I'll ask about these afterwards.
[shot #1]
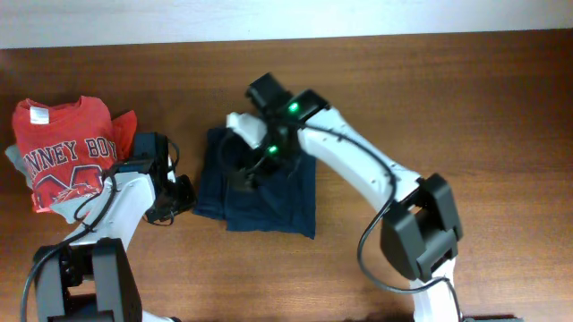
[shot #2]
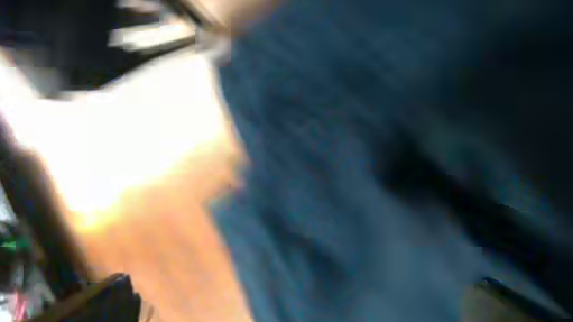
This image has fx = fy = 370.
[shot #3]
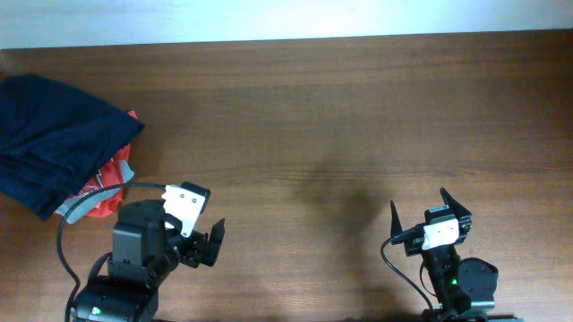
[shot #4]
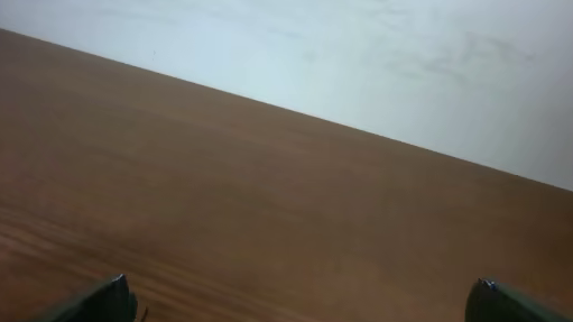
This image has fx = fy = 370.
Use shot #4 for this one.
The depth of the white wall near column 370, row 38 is 552mm.
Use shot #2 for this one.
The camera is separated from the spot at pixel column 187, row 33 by 205mm.
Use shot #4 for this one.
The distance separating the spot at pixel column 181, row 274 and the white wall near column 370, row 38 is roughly 433mm.
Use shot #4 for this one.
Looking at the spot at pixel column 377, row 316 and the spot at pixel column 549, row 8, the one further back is the spot at pixel column 549, row 8.
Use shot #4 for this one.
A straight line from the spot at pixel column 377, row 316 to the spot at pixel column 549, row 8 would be 481mm long.
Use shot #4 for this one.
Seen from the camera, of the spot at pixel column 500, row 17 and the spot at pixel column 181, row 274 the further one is the spot at pixel column 500, row 17.
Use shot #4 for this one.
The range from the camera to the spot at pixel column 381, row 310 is 313mm.
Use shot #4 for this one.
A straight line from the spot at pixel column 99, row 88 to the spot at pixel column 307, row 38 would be 328mm long.
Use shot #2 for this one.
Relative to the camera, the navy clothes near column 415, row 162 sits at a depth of 189mm.
